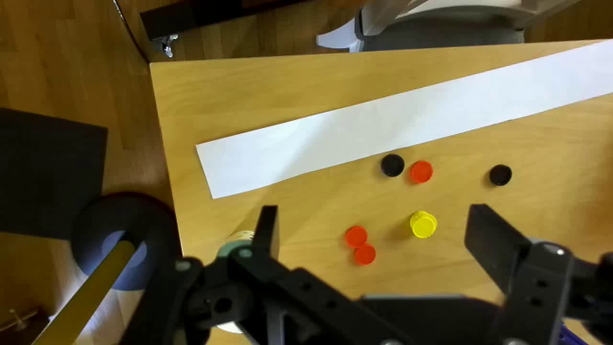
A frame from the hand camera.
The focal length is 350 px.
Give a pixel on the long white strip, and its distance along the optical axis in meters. (373, 124), 0.467 m
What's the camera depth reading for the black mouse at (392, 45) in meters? I can't tell, because I don't see any black mouse.
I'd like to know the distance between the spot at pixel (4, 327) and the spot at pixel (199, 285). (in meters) roughly 1.524 m
